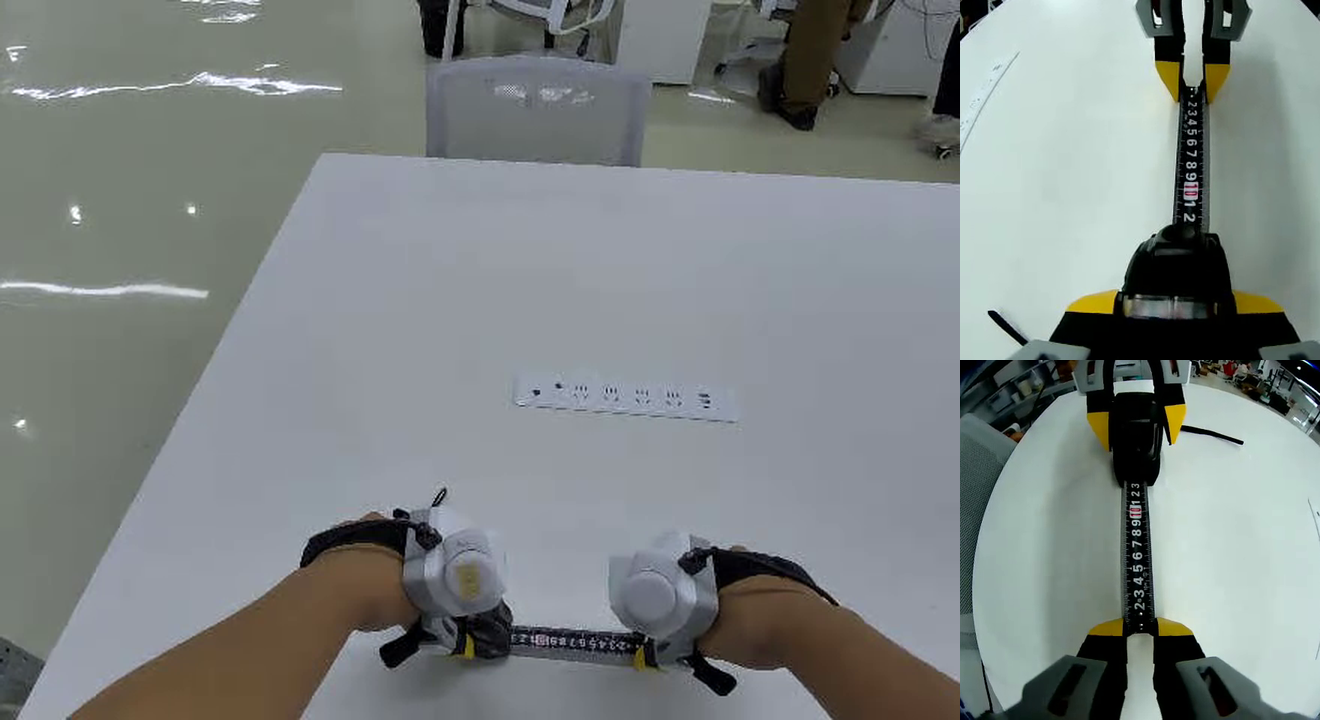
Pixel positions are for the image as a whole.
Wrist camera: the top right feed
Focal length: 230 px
How far off is the black tape measure case seen at <1175, 298> from whoever took this picture? Answer in cm. Reply in plain English. From the viewpoint of this photo, the black tape measure case seen at <1175, 298> is 7.2 cm away.
The surface at <1306, 247> vs the surface at <1292, 120>, which is nearer the lens? Reply in plain English. For the surface at <1306, 247> versus the surface at <1292, 120>, closer to the camera is the surface at <1306, 247>.
Say the depth of the surface at <1219, 198>. Answer in cm. Reply in plain English. The surface at <1219, 198> lies at roughly 16.4 cm from the camera.
